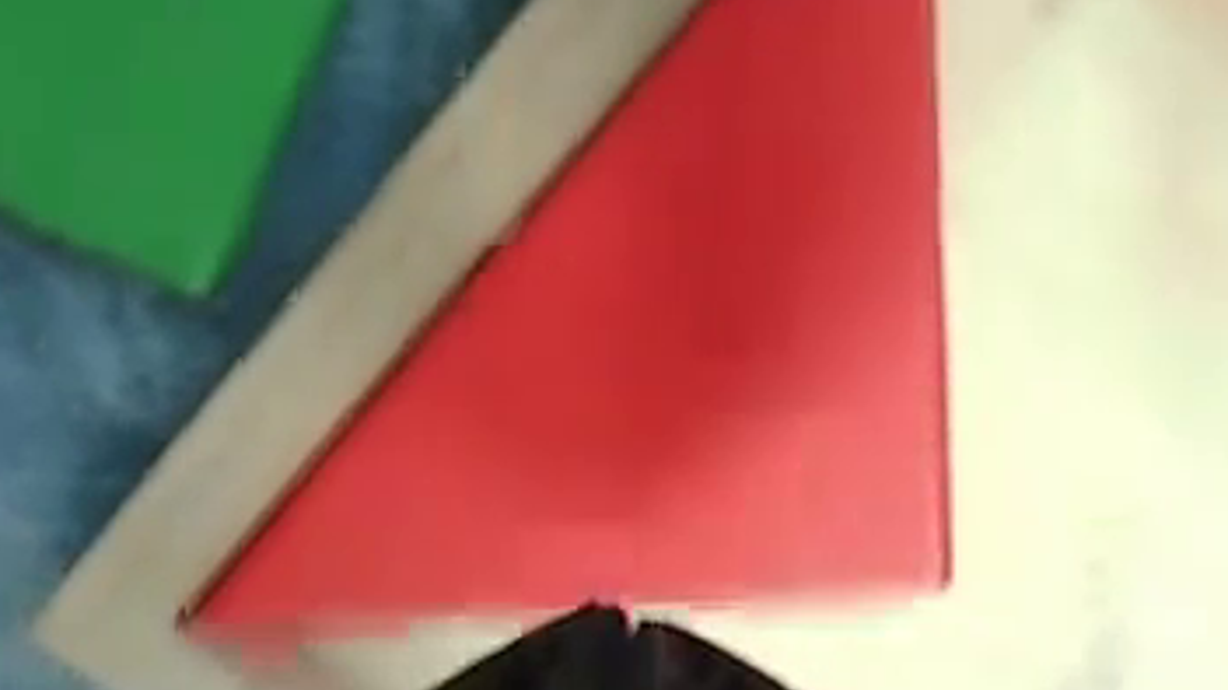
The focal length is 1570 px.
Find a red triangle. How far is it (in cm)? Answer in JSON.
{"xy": [676, 401], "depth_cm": 12.9}
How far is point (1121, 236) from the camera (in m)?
0.13
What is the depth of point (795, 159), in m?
0.12
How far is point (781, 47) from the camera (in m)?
0.12
